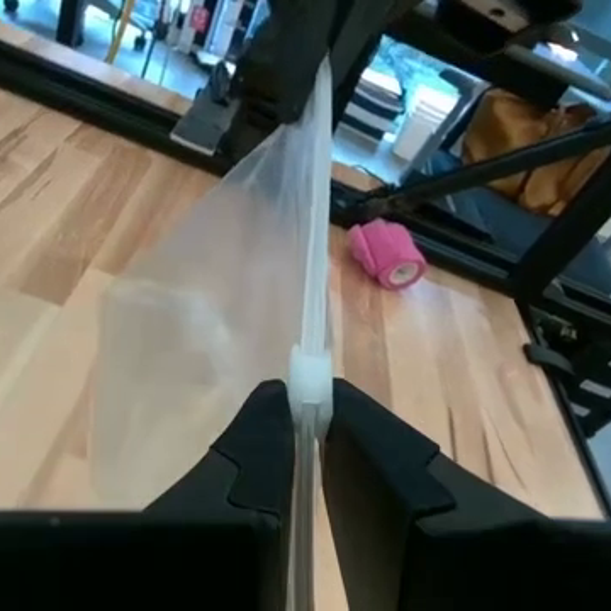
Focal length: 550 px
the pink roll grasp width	5.8 centimetres.
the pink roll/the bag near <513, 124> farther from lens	The bag.
